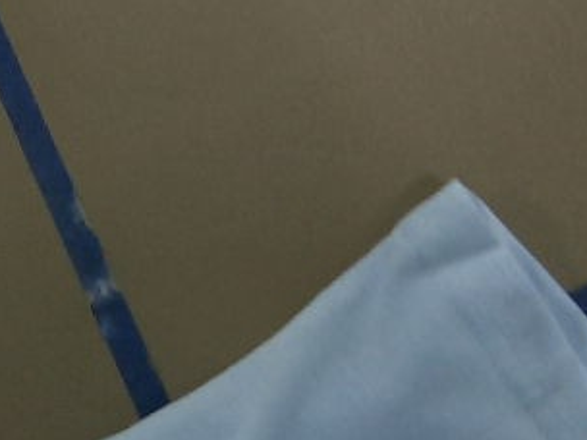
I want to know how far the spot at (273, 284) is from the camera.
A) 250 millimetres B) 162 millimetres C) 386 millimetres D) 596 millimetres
A) 250 millimetres
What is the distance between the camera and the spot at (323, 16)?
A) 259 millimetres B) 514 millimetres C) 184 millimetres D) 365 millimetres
A) 259 millimetres
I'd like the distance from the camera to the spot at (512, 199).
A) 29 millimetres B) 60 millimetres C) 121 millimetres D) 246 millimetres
D) 246 millimetres
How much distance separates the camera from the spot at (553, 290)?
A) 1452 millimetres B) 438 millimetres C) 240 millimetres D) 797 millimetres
C) 240 millimetres
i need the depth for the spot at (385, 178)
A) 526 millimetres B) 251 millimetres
B) 251 millimetres
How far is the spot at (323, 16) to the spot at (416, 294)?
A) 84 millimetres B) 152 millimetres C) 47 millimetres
A) 84 millimetres
